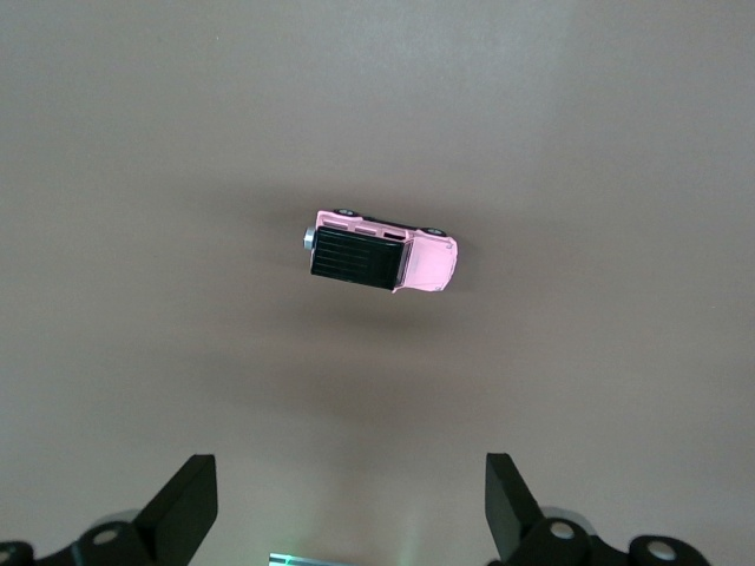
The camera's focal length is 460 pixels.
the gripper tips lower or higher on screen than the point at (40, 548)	Higher.
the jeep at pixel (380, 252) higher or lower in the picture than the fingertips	Higher.
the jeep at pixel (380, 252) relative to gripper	Right 0.4 in, up 2.8 in and forward 8.4 in.
